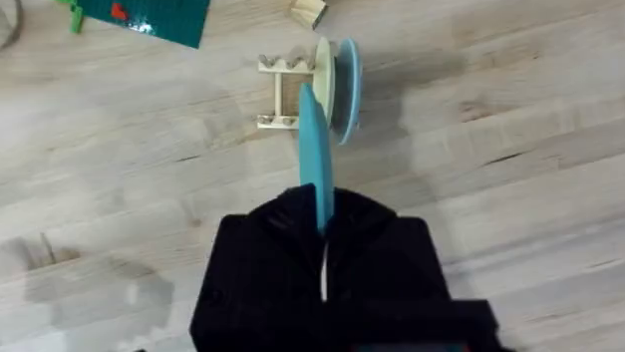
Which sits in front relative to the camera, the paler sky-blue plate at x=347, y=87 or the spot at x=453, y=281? the paler sky-blue plate at x=347, y=87
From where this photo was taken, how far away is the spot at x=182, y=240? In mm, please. 486 mm
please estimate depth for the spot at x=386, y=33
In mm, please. 447 mm
